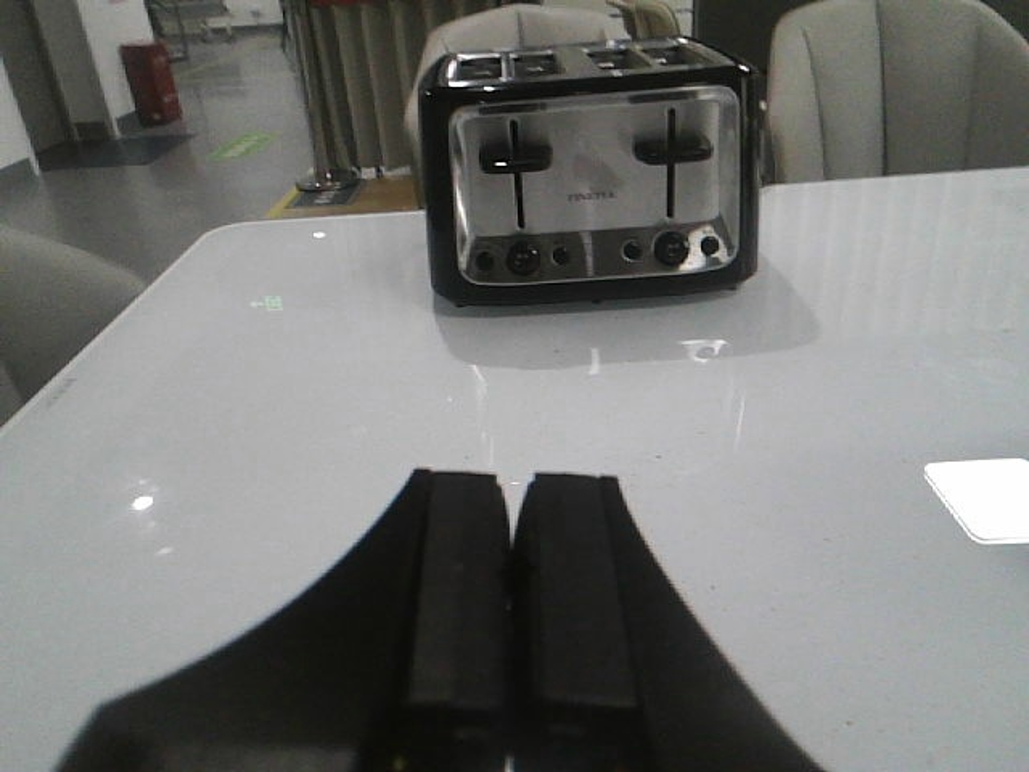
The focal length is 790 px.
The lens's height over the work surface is 0.26 m.
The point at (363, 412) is 0.00 m above the work surface.
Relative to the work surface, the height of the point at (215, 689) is 0.20 m.
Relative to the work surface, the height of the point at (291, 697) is 0.20 m.
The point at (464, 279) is 0.03 m above the work surface.
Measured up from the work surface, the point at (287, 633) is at 0.20 m.
